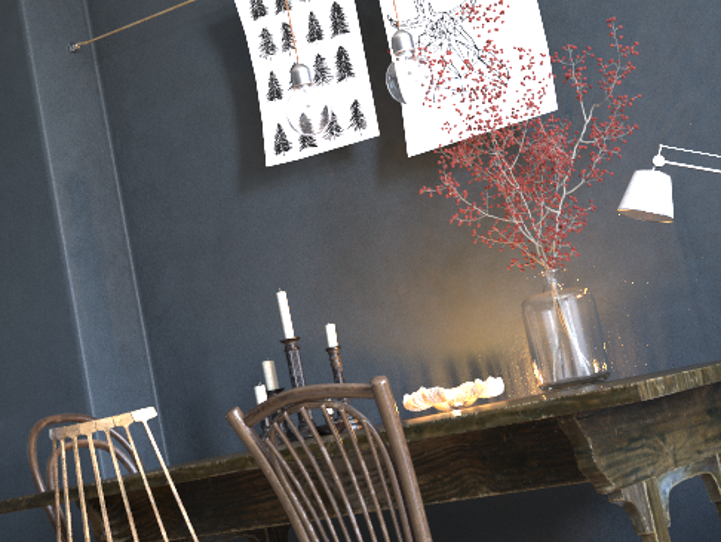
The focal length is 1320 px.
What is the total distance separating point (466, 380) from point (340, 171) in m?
0.73

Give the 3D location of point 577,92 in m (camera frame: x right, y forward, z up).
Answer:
(0.51, 3.17, 0.42)

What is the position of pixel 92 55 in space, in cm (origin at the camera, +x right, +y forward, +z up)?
(-92, 446, 74)

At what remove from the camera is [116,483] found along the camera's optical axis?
2719 millimetres

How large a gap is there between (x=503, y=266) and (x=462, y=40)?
62 cm

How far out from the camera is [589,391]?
2133 millimetres

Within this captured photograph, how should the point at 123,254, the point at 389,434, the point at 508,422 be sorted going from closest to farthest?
the point at 389,434
the point at 508,422
the point at 123,254

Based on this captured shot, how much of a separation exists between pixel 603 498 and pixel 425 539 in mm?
1463

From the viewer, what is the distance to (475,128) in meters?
3.18

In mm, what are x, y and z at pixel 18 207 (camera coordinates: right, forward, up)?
(-1125, 4259, 210)

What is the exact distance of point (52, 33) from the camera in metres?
4.32

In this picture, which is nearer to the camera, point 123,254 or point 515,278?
point 515,278

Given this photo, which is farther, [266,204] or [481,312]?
[266,204]

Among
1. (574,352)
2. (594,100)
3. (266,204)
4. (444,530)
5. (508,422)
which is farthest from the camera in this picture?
(266,204)

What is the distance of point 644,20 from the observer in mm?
3379

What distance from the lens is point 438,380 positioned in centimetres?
374

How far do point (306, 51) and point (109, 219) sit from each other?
96 centimetres

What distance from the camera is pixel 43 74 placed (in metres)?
4.24

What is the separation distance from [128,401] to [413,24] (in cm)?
154

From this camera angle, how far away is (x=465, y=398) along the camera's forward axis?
3235 millimetres

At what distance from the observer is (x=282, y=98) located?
390cm

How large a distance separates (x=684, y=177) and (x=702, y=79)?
244 millimetres

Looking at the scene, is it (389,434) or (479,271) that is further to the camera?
(479,271)
